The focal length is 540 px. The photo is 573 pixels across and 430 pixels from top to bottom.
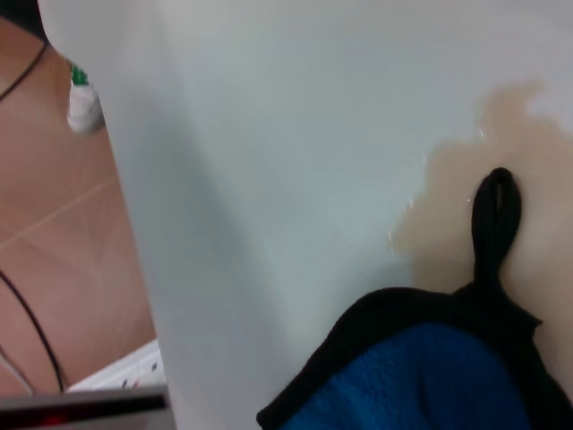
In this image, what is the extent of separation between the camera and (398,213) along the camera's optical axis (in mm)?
238

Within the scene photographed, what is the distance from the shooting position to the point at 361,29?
24.7 centimetres

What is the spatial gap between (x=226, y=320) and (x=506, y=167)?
15.6 cm

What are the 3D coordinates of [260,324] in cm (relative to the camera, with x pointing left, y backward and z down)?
(1.7, -27.6, 5.5)

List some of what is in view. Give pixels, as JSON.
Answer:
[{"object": "brown water stains", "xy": [527, 142]}, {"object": "blue rag", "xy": [430, 376]}]

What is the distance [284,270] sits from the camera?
0.272m

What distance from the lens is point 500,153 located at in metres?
0.217

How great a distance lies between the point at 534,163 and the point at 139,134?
0.217 m

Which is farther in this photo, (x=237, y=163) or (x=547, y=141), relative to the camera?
(x=237, y=163)

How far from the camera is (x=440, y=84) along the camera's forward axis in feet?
0.751

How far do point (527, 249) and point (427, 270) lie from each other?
0.132 ft

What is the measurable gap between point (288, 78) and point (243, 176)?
0.056 meters

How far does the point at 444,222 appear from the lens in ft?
0.745

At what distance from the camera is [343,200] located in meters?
0.253

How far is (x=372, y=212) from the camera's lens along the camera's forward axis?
0.245 meters

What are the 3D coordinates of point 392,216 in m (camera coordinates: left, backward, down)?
(-0.044, -0.240, 0.000)
